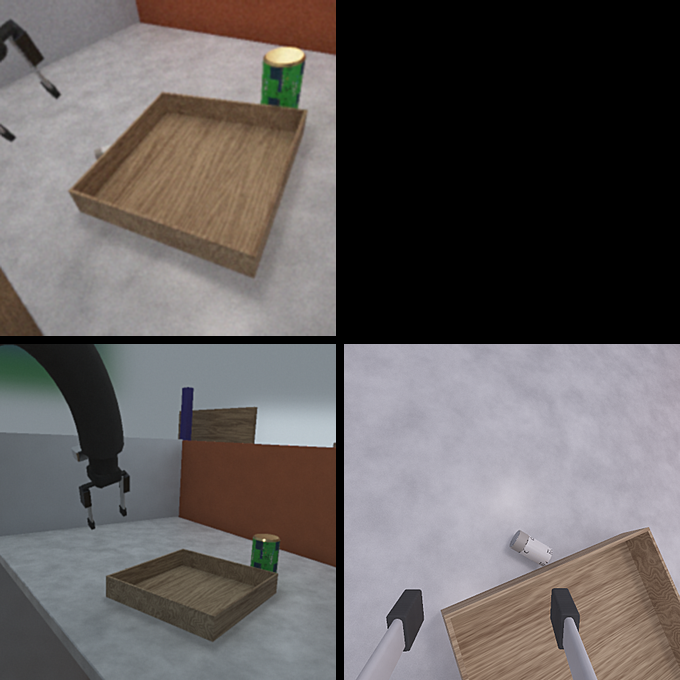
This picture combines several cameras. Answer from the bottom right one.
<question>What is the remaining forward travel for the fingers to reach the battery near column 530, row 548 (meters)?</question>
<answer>0.168 m</answer>
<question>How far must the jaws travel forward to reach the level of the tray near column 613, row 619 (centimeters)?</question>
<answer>17.6 cm</answer>
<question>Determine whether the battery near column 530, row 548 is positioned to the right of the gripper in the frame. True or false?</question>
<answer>true</answer>
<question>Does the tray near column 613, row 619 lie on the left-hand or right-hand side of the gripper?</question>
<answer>right</answer>
